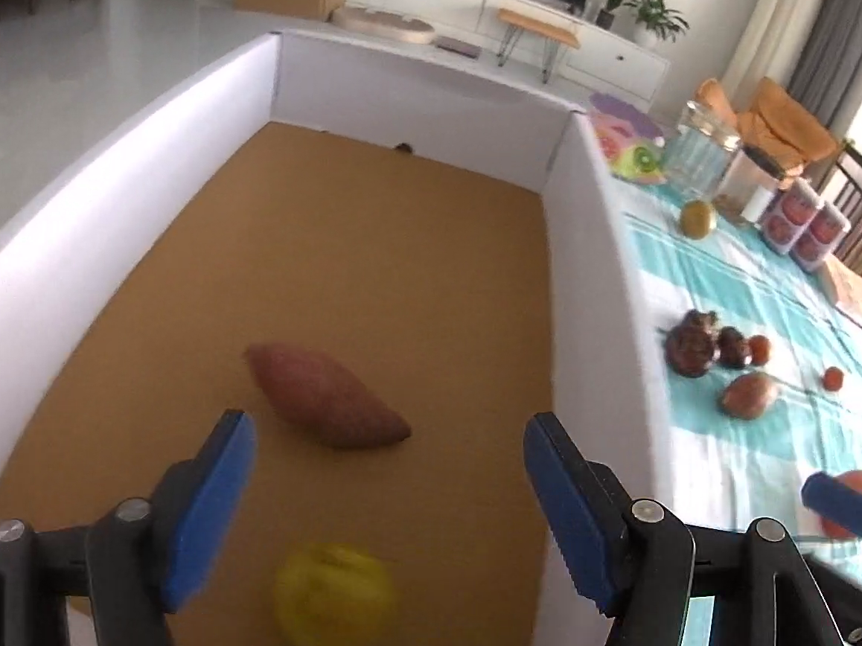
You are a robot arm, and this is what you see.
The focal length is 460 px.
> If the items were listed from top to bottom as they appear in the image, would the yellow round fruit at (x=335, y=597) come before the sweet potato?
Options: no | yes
no
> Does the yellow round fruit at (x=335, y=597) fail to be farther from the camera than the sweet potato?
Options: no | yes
yes
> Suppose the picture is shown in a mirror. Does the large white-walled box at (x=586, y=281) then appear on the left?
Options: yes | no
yes
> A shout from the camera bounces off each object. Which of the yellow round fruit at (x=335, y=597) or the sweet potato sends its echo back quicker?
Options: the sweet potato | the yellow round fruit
the yellow round fruit
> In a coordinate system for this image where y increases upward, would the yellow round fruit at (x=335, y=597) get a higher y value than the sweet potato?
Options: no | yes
no
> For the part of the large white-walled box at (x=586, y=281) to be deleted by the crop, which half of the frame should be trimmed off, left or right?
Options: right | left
right
